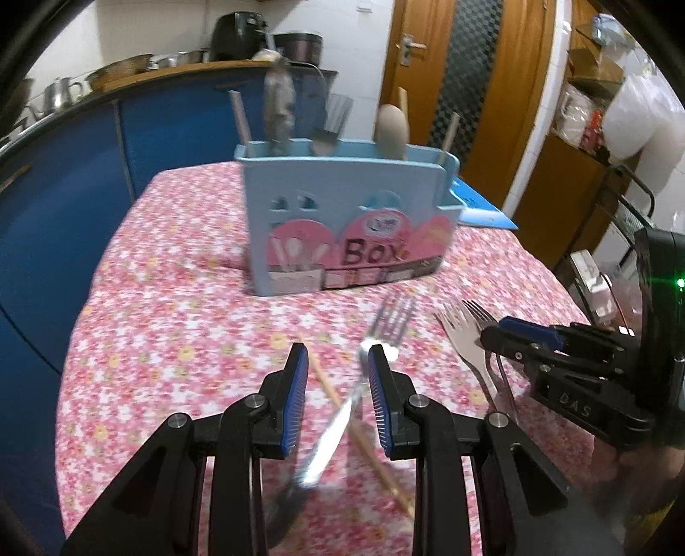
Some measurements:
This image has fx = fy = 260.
Can you tell me whether pixel column 337, row 199 or pixel column 370, row 430 is closer to the camera? Return JSON. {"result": "pixel column 370, row 430"}
Is the distance from the camera to pixel column 210, row 327 smaller than the distance from the camera to pixel column 481, row 173? Return JSON. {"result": true}
What is the depth value of pixel column 510, row 303, in cm? Return JSON. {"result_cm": 23.5}
I want to know how far pixel column 195, row 252 is from the camera. (Unit: cm) Return JSON. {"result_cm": 23.2}
Pixel column 370, row 65 — depth, in cm? Return JSON. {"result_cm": 104.5}
Kindly provide the distance between pixel column 337, row 199 and pixel column 481, row 173. (Unit: cm) Return JSON. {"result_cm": 146.6}
